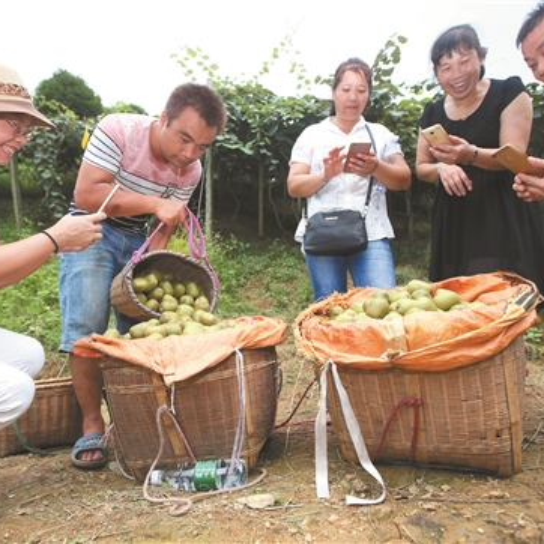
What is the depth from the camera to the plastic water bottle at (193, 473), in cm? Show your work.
Edges: (149, 479), (248, 473)
Actual span across the view ≈ 39.5 cm
Span in the image = √((248 - 149)² + (479 - 473)²) = 99 px
Focal length ≈ 540 px
Depth = focal length × actual span / span in the image = 540 × 39.5 / 99 = 215.5 cm
